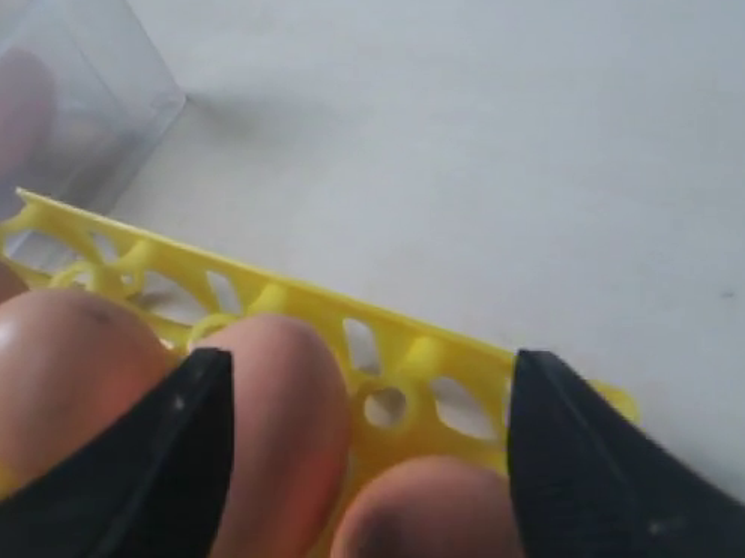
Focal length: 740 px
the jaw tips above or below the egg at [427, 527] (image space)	above
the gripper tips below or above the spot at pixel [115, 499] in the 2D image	above
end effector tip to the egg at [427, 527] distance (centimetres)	2.7
